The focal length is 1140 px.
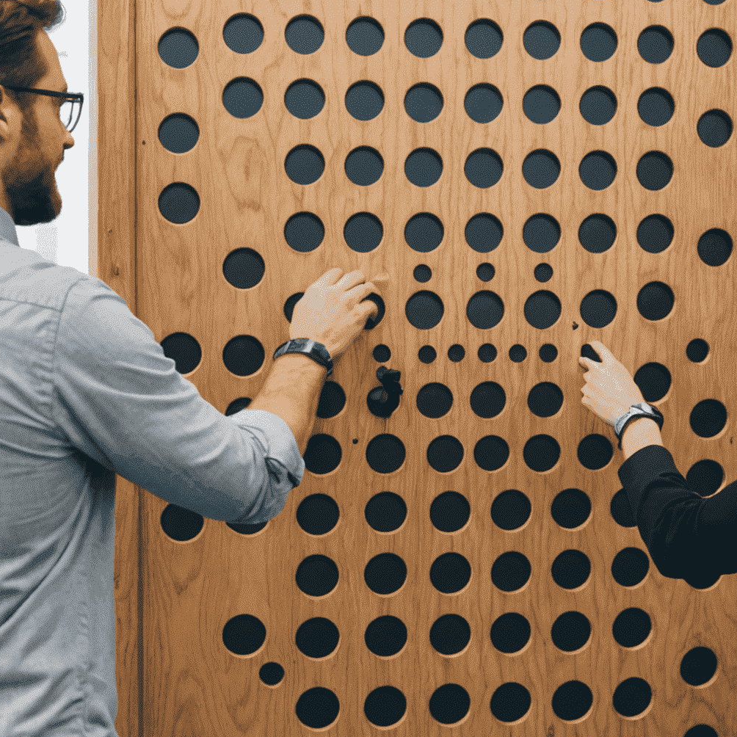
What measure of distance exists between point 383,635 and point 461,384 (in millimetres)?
375

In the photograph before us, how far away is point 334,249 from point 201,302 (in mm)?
198

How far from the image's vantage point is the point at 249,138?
1589 millimetres

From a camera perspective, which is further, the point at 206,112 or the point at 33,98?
the point at 206,112

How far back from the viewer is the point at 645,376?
5.47 ft

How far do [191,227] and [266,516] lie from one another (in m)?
0.49

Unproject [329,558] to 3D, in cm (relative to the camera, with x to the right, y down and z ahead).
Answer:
(-6, 27, 162)

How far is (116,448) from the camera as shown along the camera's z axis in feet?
3.73

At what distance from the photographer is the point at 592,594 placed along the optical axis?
166 centimetres

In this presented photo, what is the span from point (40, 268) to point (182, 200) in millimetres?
480

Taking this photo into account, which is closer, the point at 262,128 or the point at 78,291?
the point at 78,291

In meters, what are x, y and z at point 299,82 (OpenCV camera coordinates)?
(-0.10, -0.40, 1.61)

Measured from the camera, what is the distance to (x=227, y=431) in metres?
1.20

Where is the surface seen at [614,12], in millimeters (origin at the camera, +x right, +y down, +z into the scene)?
(358, -518, 1648)

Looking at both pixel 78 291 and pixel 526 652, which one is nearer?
pixel 78 291

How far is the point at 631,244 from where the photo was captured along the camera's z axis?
1.66 meters

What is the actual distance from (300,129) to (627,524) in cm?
74

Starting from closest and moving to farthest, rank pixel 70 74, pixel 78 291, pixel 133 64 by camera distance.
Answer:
pixel 78 291 → pixel 133 64 → pixel 70 74

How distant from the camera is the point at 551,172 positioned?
1651 mm

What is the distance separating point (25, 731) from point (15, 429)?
0.28 metres

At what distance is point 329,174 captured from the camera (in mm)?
1605

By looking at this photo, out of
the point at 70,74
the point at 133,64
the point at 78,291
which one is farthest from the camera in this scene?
the point at 70,74

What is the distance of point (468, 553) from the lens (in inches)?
64.5
